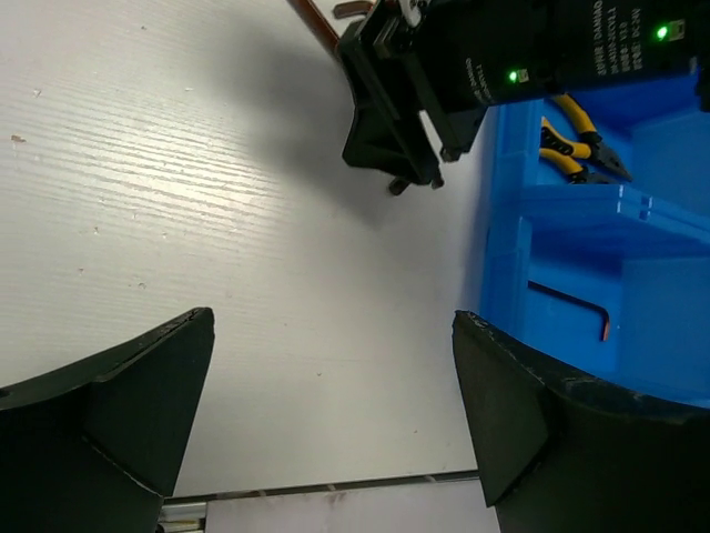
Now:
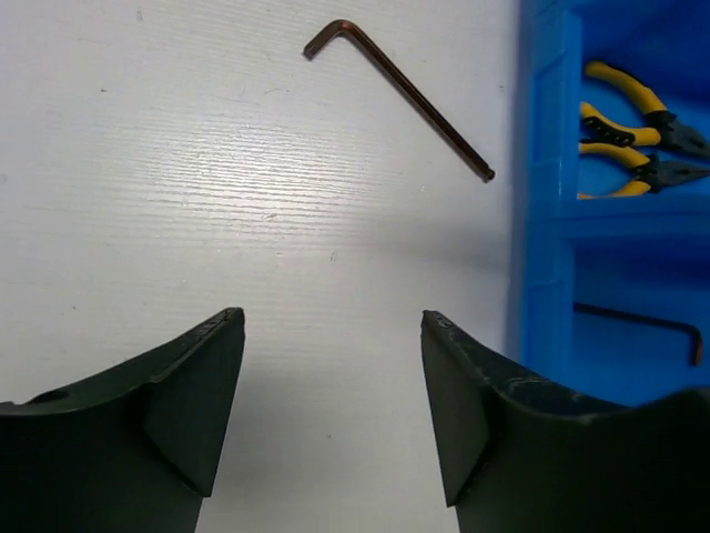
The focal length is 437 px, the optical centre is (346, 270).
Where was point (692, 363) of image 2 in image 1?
[602, 339]
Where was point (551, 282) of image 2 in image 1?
[513, 251]
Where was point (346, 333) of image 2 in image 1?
[342, 282]
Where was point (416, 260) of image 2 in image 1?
[403, 226]
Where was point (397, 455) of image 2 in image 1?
[376, 395]
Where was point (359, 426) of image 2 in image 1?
[347, 366]
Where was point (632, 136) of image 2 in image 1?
[572, 148]
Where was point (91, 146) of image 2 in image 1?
[130, 79]
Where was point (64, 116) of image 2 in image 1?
[108, 47]
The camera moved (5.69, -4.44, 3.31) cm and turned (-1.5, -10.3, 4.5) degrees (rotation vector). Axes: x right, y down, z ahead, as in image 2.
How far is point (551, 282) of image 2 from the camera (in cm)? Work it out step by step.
In image 1: (513, 251)
Lens distortion: small
With the camera's turn undone = (513, 251) rotated by (1.5, 10.3, -4.5) degrees = (608, 220)
Disparity in y = 220 - 282 = -62 px
Pixels from centre = 220 - 270 = -50 px
Depth = (focal length * move down - pixels from centre * move ahead) / disparity = (437 * (-4.44) - (-50) * 3.31) / (-62) = (-1940.28 - (-165.5)) / (-62) = -1774.78 / (-62) = 28.6 cm
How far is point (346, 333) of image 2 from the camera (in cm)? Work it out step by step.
In image 1: (342, 282)
Lens distortion: small
With the camera's turn undone = (342, 282) rotated by (1.5, 10.3, -4.5) degrees = (422, 268)
Disparity in x = 422 - 346 = 76 px
Pixels from centre = 422 - 346 = 76 px
Depth = (focal length * move right - pixels from centre * move ahead) / disparity = (437 * 5.69 - 76 * 3.31) / 76 = (2486.53 - 251.56) / 76 = 2234.97 / 76 = 29.4 cm
